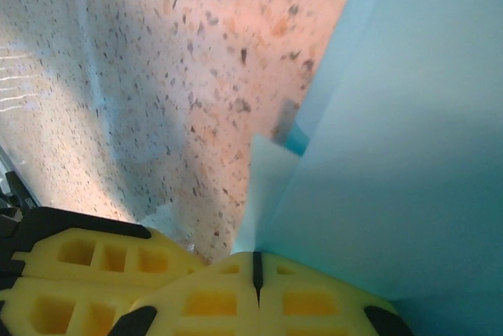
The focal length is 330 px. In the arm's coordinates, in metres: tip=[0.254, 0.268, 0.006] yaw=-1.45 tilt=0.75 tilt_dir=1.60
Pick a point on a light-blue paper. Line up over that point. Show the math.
Light-blue paper: pixel (402, 202)
Where the gripper would land: (262, 267)
Gap right in the picture ≈ 0.034 m
Gap up in the picture ≈ 0.037 m
Picture right, in the arm's axes = (cos(yaw), sin(yaw)) = (cos(-1.45), sin(-1.45)) = (0.121, -0.993)
Picture up, in the arm's axes = (-sin(yaw), cos(yaw)) = (0.993, 0.121)
Move = gap right × picture right + gap up × picture up = 0.034 × (0.121, -0.993) + 0.037 × (0.993, 0.121) = (0.041, -0.029) m
New position = tip + move = (0.254, 0.268) + (0.041, -0.029) = (0.295, 0.239) m
Length of the move = √(0.041² + (-0.029)²) = 0.050 m
Lined up to begin with (within 0.02 m)? 0.050 ≥ 0.02, so no
